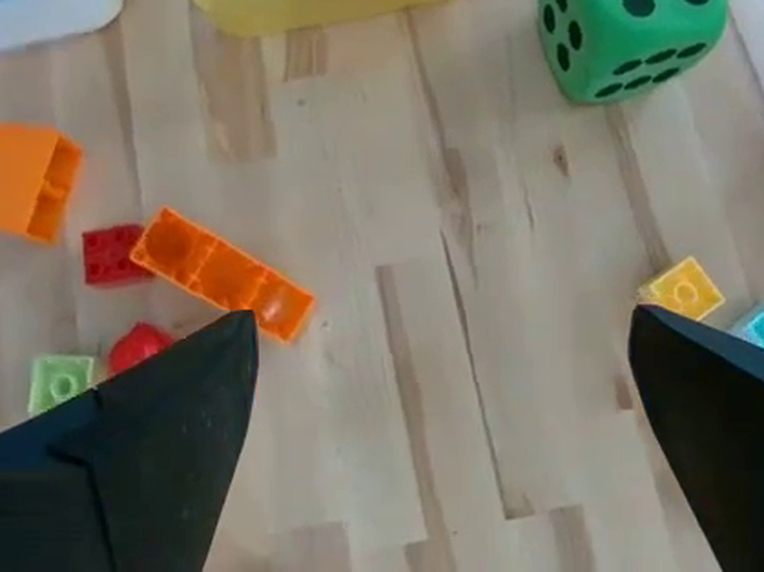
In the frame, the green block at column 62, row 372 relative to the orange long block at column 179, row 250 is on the left.
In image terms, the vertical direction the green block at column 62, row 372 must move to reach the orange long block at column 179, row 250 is up.
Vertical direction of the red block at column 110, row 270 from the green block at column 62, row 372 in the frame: up
